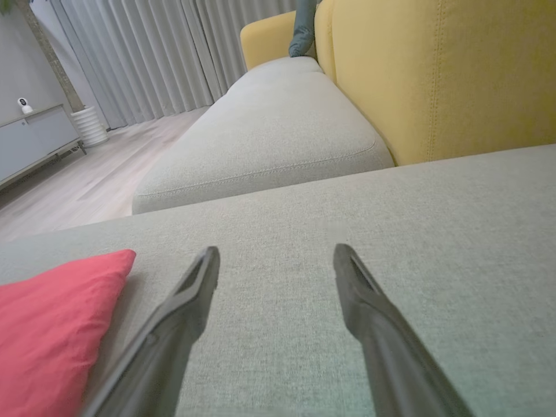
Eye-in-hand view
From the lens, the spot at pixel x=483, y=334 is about 152 mm away.
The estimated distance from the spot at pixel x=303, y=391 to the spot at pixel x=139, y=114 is 4126 mm.
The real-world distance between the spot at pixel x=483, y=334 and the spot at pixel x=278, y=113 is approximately 716 mm.
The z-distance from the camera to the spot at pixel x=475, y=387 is 131 mm.
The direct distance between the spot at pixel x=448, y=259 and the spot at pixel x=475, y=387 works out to 91 mm.
